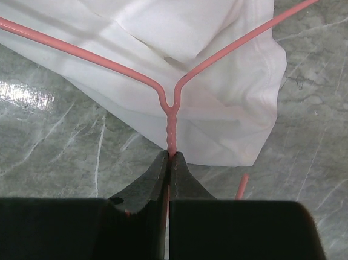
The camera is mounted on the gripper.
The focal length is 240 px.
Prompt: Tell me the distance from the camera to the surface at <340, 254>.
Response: Around 30.1 cm.

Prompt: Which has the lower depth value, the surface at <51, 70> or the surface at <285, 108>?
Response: Pretty sure it's the surface at <51, 70>.

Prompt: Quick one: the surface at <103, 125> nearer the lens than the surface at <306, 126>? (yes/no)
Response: Yes

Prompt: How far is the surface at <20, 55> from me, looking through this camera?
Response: Approximately 15.0 cm.

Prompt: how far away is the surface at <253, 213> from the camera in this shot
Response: About 3.2 cm from the camera.

